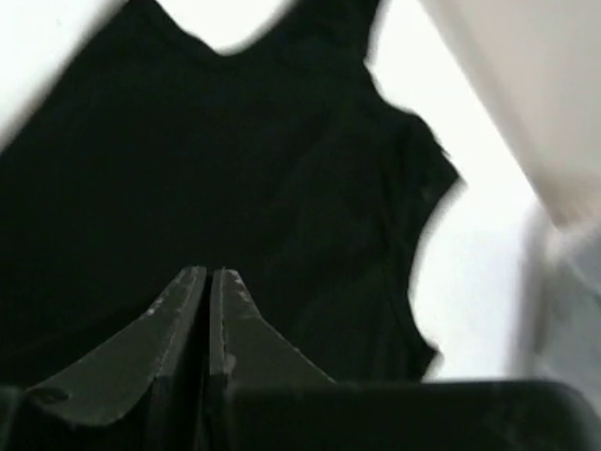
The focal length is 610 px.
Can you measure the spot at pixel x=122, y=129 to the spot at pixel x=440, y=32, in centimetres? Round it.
Between the spot at pixel x=122, y=129 and the spot at pixel x=440, y=32, the distance is 43 centimeters.

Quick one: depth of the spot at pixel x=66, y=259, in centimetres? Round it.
The range from the camera to the spot at pixel x=66, y=259 is 30 centimeters.

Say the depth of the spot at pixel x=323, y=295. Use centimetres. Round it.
The distance from the camera to the spot at pixel x=323, y=295 is 46 centimeters.

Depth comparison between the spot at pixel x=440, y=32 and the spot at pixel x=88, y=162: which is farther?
Out of the spot at pixel x=440, y=32 and the spot at pixel x=88, y=162, the one further from the camera is the spot at pixel x=440, y=32.

